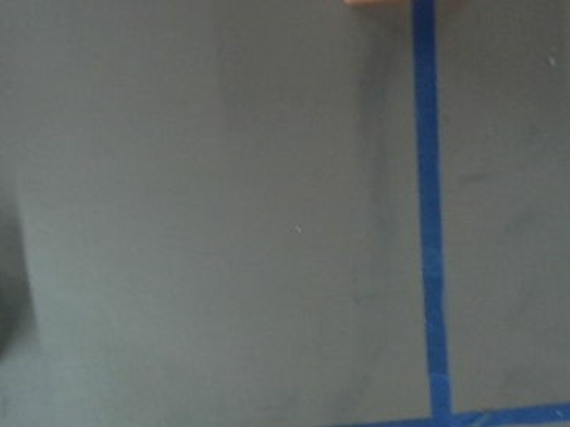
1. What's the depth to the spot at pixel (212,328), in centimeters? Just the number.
32.8
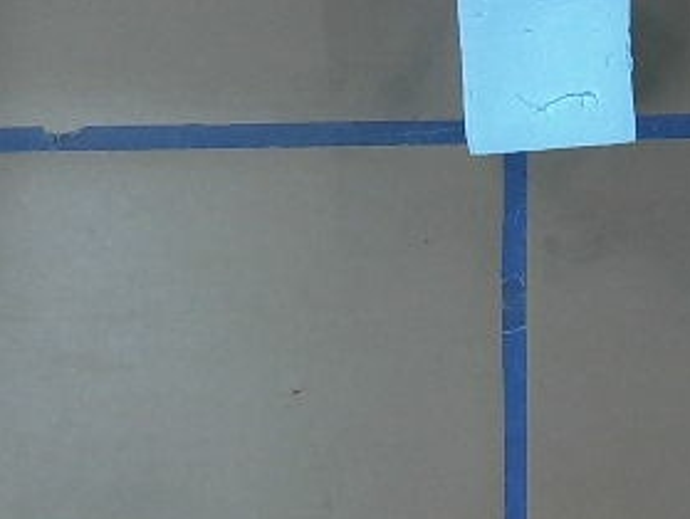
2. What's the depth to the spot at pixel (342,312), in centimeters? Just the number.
47.6
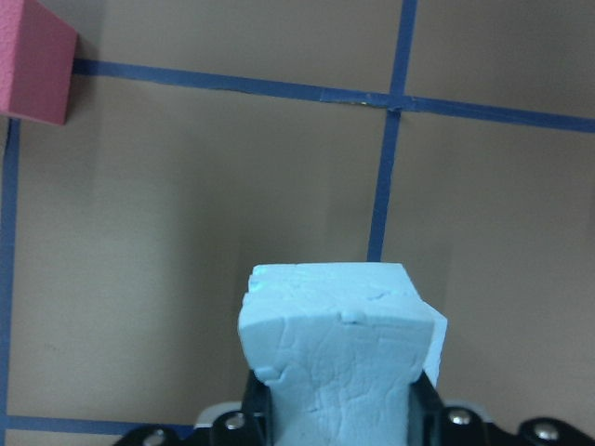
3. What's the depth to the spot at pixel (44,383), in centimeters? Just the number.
30.2
